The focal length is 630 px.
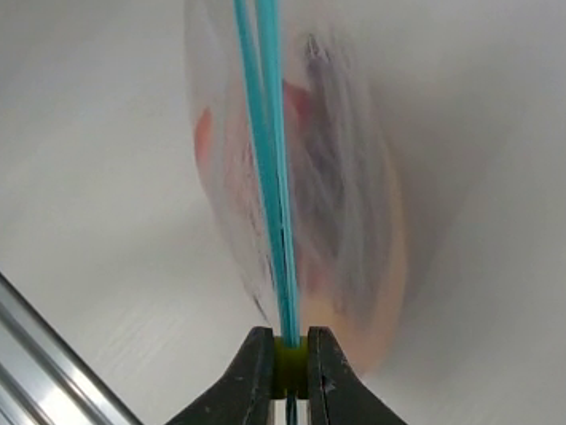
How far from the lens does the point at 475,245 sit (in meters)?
0.386

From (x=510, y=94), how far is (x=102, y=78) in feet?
1.022

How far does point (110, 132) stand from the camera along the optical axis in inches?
19.39

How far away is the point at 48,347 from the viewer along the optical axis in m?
0.452

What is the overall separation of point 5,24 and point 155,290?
0.289 meters

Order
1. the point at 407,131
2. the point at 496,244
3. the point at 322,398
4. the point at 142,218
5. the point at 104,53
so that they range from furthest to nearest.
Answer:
the point at 104,53
the point at 142,218
the point at 407,131
the point at 496,244
the point at 322,398

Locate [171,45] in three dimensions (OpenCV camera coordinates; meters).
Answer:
(-0.087, -0.130, 0.502)

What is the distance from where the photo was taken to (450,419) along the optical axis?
0.359 m

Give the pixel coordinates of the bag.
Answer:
[326,169]

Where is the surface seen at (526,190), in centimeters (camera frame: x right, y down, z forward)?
(15.4, -1.4, 38.8)

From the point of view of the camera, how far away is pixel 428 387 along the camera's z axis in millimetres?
368

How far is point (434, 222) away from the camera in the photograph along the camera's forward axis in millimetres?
399

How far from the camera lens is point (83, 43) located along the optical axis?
527 mm

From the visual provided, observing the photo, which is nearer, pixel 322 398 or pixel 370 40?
pixel 322 398

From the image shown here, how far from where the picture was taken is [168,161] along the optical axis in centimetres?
47.0

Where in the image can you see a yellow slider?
[292,358]

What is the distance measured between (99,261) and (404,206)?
224mm

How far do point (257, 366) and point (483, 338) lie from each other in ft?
0.949

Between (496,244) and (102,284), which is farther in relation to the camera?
(102,284)
